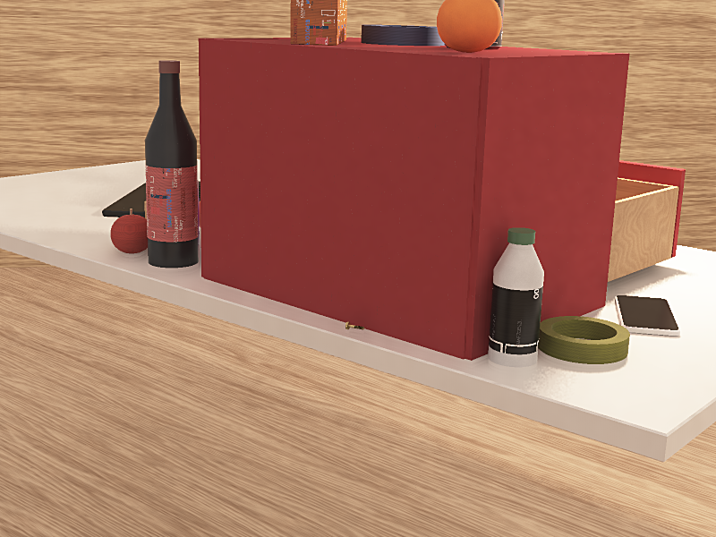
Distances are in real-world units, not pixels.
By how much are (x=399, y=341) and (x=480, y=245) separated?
167 mm

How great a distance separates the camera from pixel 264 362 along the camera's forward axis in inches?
114.70

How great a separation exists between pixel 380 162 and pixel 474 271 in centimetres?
17.5

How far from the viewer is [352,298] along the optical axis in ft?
4.036

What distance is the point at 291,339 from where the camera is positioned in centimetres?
125.3

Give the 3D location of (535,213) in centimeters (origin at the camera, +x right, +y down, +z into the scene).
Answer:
(21.0, -6.5, 116.6)

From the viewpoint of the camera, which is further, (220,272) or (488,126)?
(220,272)

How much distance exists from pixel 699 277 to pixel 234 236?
28.00 inches

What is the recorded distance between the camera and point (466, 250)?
109.7 centimetres

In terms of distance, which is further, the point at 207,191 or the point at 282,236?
the point at 207,191

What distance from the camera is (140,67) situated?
3.739 meters

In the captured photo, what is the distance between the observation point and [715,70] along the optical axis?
4130 mm

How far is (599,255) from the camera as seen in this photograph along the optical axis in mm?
1306

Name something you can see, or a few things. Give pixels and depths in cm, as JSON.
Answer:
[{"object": "phone", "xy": [646, 315], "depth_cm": 128.4}]

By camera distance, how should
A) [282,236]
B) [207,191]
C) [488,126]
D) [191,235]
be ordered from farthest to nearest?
[191,235]
[207,191]
[282,236]
[488,126]

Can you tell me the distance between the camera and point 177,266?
147.7 centimetres

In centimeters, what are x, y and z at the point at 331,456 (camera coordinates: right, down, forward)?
(-6.2, 44.1, 232.6)

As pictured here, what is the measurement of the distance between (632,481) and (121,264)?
132.8cm
